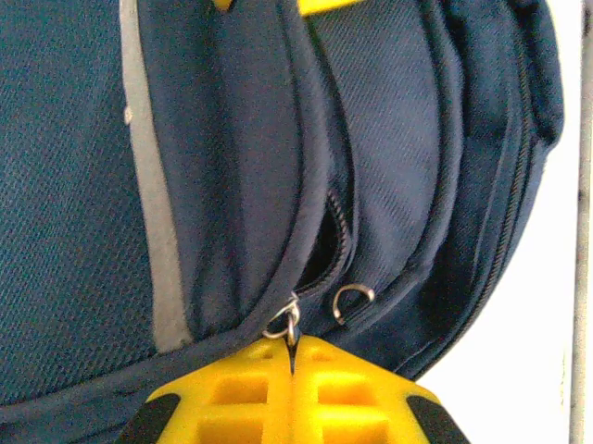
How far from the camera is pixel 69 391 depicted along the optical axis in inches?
3.44

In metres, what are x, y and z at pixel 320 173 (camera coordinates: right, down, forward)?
(0.005, -0.009, 0.065)

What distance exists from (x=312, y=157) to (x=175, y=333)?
49 mm

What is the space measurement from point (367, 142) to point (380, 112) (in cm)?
1.1

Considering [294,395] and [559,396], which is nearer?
[294,395]

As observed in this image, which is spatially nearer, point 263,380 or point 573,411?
point 263,380

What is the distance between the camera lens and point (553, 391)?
0.180 meters

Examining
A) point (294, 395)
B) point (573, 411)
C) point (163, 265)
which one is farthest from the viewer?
point (573, 411)

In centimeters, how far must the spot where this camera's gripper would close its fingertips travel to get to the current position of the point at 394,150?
6.7

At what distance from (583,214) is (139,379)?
22.5cm

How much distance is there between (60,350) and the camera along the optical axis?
0.297ft

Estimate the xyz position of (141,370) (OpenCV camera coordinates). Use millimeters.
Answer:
(-33, 33, 81)

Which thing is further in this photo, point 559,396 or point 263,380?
point 559,396

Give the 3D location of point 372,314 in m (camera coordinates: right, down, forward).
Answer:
(0.024, 0.026, 0.107)

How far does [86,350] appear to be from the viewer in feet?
0.292

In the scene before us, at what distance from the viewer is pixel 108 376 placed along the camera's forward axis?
8.4 centimetres

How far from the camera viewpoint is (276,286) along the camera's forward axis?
0.071m

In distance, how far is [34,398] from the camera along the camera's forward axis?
8.9 centimetres

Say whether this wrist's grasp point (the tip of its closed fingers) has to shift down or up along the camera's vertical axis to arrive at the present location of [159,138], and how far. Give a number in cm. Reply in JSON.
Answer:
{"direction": "up", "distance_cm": 5.7}

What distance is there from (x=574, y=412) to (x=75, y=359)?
221mm

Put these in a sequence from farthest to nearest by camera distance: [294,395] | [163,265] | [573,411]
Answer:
1. [573,411]
2. [163,265]
3. [294,395]

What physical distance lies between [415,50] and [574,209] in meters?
0.145

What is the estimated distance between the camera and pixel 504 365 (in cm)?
18.4

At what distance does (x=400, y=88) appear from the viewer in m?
0.113

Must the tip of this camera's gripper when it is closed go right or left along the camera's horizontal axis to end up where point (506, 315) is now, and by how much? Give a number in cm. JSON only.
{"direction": "right", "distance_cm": 11.2}

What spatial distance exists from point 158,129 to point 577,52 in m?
0.242

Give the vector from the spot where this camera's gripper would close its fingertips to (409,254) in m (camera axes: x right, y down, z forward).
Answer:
(0.036, -0.025, 0.021)
